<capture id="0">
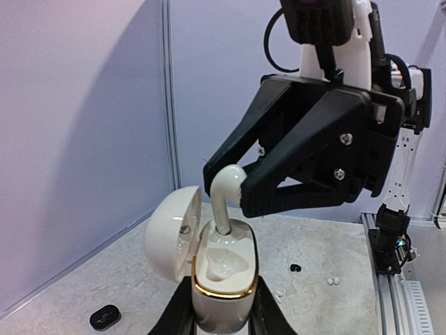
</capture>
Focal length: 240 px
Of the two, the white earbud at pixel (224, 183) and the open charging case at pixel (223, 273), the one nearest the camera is the open charging case.
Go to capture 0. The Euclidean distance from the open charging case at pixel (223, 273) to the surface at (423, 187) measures eight hundred fifty-nine millimetres.
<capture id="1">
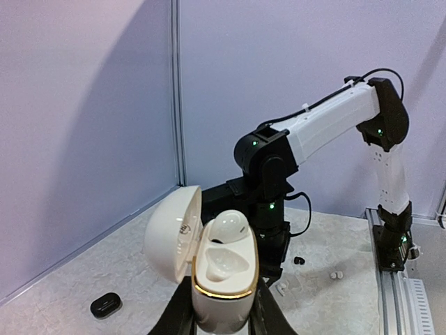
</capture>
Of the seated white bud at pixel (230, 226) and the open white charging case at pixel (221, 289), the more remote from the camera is the seated white bud.
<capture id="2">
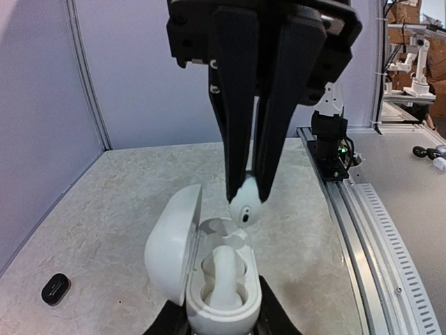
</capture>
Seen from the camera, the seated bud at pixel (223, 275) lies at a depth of seventy-two millimetres.
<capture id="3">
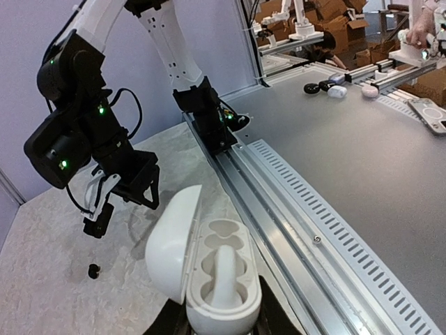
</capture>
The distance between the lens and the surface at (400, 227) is two hundred sixty millimetres.
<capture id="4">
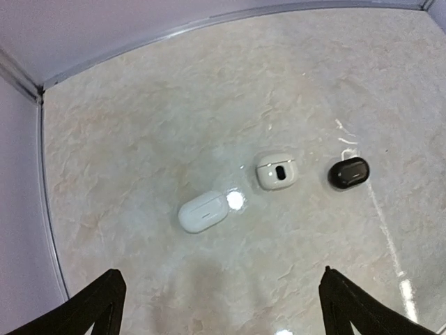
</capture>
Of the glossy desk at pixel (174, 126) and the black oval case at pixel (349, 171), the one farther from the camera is the glossy desk.
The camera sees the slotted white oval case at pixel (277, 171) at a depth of two hundred ninety-six millimetres.
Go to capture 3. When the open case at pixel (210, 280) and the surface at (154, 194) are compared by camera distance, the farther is the surface at (154, 194).
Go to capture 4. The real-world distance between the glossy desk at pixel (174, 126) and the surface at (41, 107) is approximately three hundred thirteen millimetres.
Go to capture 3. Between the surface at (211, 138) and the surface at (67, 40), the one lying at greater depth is the surface at (211, 138).
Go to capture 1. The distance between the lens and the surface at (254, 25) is six hundred ninety-two millimetres.
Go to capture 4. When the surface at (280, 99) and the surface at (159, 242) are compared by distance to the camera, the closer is the surface at (159, 242).
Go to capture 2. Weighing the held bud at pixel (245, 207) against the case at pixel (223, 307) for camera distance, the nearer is the case.
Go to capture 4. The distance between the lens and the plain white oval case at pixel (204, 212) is two hundred eighty-six millimetres.
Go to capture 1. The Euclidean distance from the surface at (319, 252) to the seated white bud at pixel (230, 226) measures five hundred thirty-eight millimetres.
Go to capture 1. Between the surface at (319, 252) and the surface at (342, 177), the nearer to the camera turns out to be the surface at (319, 252).
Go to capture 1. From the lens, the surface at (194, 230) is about ninety-seven millimetres away.
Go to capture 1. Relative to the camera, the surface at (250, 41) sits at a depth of seven hundred sixteen millimetres.
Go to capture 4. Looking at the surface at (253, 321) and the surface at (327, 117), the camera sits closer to the surface at (253, 321).
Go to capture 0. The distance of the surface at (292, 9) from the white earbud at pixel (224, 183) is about one hundred millimetres.
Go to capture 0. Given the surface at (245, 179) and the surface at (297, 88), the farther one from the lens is the surface at (297, 88).
